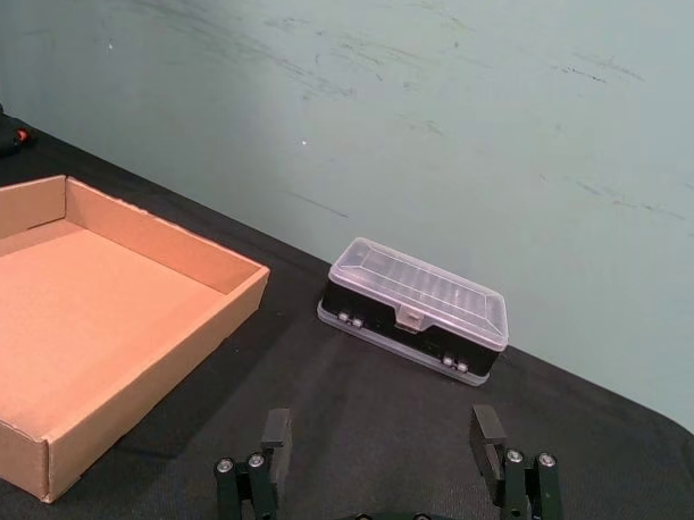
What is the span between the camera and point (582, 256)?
64.5 cm

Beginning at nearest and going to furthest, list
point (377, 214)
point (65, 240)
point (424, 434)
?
1. point (424, 434)
2. point (65, 240)
3. point (377, 214)

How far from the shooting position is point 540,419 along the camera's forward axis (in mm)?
366

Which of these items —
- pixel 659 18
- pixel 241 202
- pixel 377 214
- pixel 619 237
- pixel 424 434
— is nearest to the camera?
pixel 424 434

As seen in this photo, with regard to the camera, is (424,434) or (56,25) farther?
(56,25)

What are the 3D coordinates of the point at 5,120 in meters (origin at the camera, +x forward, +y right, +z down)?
(0.468, -0.359, -0.146)

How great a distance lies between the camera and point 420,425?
1.029 feet

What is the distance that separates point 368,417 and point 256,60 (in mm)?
613

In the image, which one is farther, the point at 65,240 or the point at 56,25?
the point at 56,25

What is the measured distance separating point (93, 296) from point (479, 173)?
0.529 meters

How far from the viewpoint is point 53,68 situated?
86.1 cm

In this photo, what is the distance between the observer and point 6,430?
0.590 feet

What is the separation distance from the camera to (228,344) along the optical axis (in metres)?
0.323

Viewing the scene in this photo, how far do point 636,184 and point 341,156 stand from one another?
0.421m

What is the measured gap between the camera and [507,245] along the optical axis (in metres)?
0.678

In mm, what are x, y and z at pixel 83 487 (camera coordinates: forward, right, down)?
(206, -123, 107)

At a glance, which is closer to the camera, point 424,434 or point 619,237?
point 424,434

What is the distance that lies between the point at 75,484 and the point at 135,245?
217 millimetres

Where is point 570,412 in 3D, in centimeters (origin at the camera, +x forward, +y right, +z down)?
(38.9, 19.7, 13.5)

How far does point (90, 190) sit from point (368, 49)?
1.466 ft

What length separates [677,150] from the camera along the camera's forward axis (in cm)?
56.3

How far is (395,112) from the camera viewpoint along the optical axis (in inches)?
26.31

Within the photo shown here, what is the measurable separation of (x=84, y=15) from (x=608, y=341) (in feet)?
3.409
